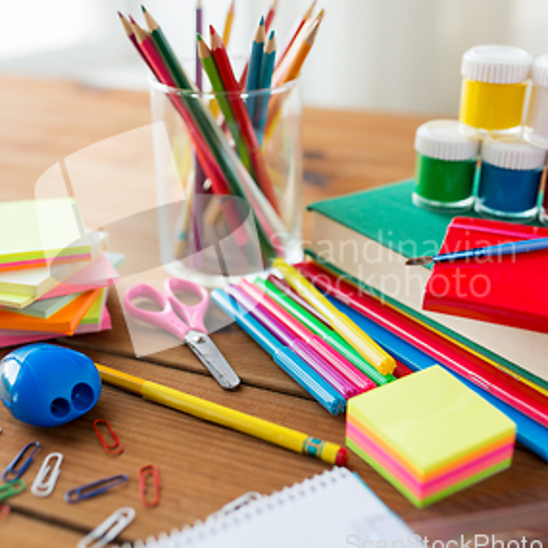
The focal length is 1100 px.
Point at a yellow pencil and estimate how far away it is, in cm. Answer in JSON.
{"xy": [225, 416], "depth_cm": 55.2}
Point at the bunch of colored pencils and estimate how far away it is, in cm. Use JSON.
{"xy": [231, 110], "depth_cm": 63.3}
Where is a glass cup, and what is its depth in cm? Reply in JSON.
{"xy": [247, 179], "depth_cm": 64.7}
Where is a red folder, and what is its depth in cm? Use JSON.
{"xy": [481, 368], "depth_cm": 56.8}
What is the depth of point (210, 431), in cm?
54.9
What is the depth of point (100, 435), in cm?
54.4
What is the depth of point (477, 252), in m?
0.569
